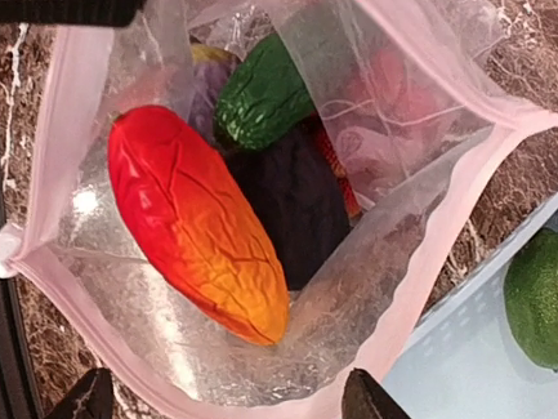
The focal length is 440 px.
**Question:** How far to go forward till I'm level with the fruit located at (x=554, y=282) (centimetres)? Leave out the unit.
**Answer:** 8.2

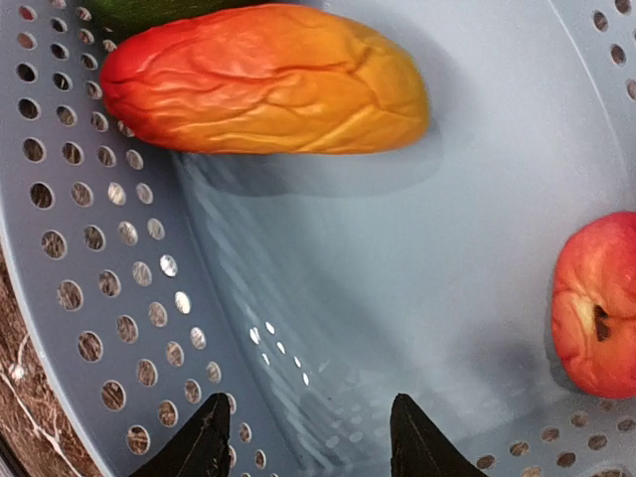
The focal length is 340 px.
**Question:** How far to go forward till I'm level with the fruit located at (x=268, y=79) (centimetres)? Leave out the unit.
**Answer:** 3.9

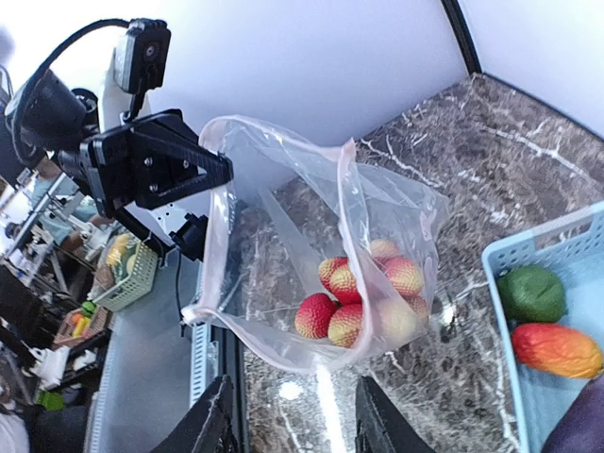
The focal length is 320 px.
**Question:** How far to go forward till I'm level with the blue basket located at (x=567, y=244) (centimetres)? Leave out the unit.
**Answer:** 17.9

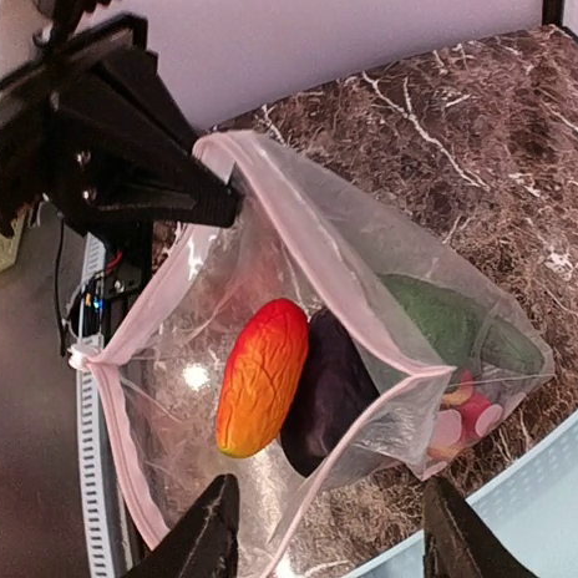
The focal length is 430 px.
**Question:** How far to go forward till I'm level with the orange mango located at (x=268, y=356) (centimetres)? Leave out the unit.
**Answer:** 12.6

